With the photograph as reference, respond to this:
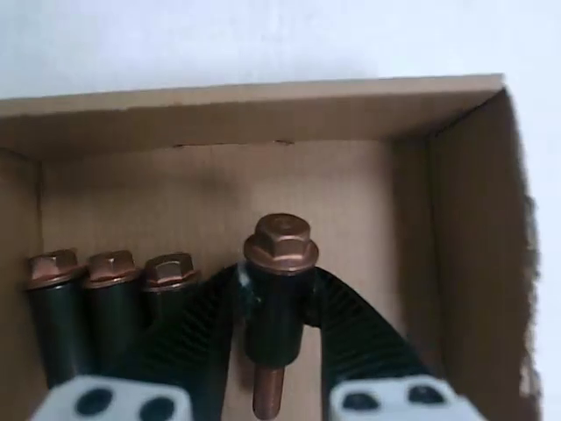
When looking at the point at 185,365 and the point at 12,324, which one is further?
the point at 12,324

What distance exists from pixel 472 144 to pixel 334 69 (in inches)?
2.40

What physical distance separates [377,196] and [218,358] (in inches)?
3.47

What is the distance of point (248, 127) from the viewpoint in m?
0.13

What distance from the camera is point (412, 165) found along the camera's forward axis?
0.15 meters

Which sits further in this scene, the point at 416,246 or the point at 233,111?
the point at 416,246

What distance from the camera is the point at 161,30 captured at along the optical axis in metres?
0.16

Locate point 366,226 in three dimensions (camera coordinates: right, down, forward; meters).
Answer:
(0.030, 0.006, 0.153)

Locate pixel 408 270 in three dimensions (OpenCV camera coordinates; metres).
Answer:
(0.046, 0.023, 0.153)

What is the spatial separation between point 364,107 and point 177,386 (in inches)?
3.46

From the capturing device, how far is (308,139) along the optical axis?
0.499ft

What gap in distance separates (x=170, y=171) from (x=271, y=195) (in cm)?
4.0

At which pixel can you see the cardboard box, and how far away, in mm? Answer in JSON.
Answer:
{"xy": [237, 109], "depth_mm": 111}

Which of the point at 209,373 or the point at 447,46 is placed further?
the point at 447,46

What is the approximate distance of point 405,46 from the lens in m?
0.16

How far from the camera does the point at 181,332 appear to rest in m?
0.09

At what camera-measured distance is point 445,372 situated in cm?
15.3

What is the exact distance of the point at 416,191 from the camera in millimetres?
155
